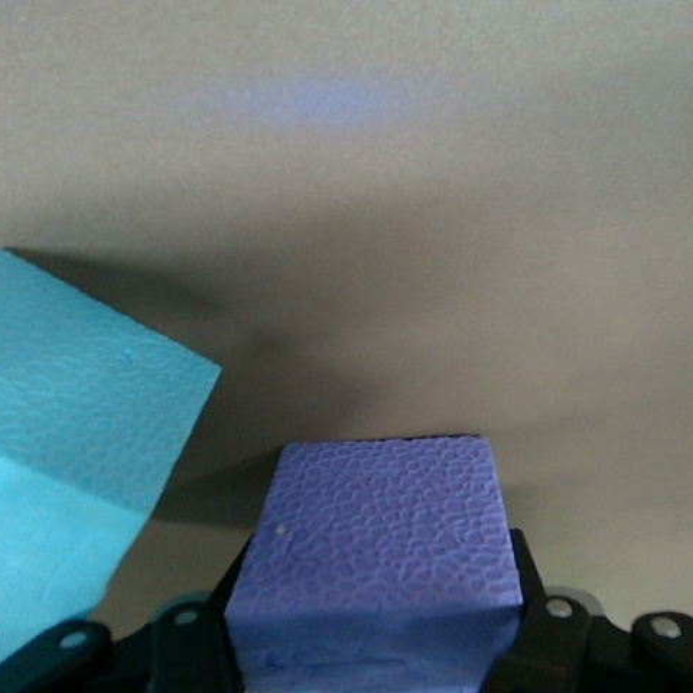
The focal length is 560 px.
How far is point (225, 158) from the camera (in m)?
0.124
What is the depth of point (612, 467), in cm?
17.0
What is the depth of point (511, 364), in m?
0.152
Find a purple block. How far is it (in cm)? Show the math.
Position in the image: (378, 583)
Opposite edges: (243, 564), (514, 564)
Size in pixels = 514 - 243 = 271 px
Actual size ≈ 5.6 cm
Depth = focal length × actual size / size in pixels = 560 × 5.6 / 271 = 11.6 cm
